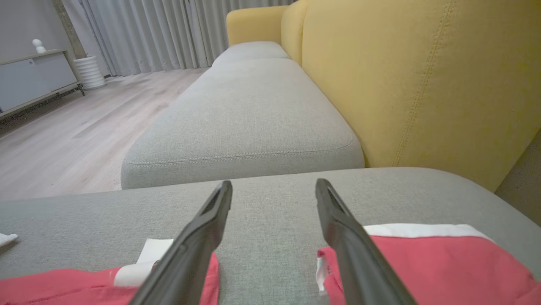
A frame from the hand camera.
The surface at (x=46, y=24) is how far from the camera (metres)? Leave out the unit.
2.14
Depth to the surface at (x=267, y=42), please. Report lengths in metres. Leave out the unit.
2.07
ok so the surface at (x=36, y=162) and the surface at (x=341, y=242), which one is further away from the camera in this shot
surface at (x=36, y=162)
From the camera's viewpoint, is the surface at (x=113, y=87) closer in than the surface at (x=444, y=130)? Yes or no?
no
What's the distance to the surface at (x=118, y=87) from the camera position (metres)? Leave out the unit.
2.53
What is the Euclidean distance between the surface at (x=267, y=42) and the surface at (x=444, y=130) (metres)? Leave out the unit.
2.12
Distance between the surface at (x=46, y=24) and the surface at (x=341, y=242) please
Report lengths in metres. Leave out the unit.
3.65
